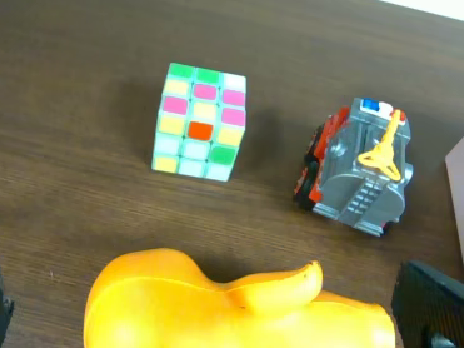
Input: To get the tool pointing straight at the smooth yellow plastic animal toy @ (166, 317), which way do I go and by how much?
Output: left 14 millimeters, then down 59 millimeters
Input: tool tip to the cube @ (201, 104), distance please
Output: 177 millimeters
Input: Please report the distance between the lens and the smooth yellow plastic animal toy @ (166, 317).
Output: 158 millimeters
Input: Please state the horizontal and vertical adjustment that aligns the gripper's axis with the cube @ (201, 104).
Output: left 2 millimeters, then down 22 millimeters
